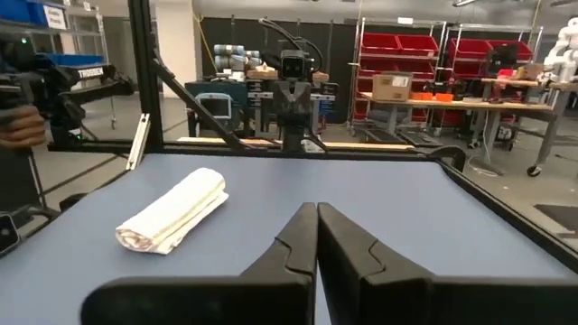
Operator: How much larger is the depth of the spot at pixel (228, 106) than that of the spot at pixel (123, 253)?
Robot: 5.3ft
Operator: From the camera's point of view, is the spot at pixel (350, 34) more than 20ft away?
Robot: no
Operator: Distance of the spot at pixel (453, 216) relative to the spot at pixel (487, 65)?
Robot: 11.9ft
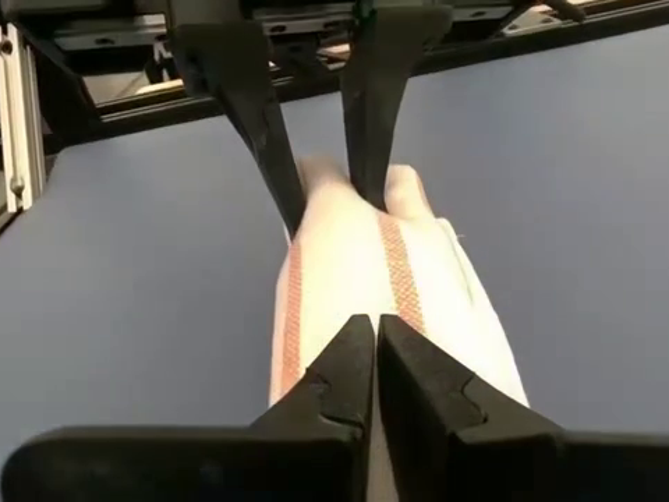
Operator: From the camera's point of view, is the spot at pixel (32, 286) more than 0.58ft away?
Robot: yes
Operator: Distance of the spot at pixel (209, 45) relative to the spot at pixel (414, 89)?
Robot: 0.8ft
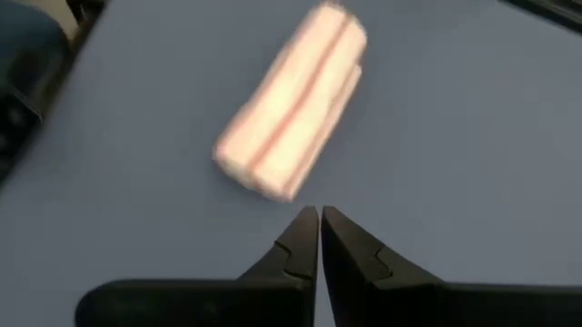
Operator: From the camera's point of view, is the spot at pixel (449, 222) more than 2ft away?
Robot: no
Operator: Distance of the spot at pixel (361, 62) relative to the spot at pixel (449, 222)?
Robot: 0.6ft
